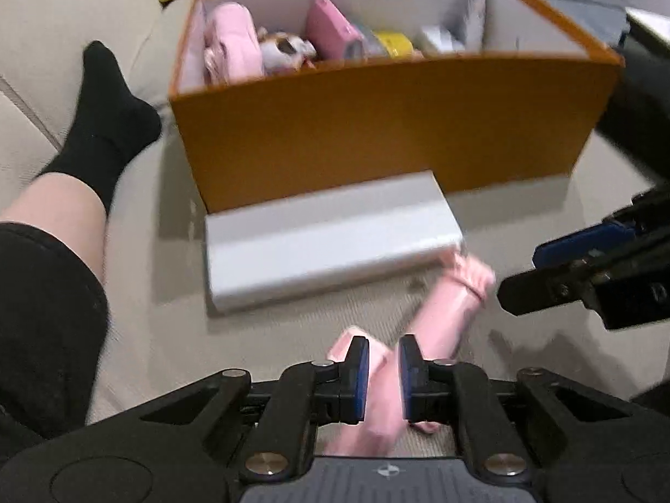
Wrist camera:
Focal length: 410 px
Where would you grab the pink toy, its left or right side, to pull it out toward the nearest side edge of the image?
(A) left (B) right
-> (B) right
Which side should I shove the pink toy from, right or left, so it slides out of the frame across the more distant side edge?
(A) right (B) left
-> (A) right
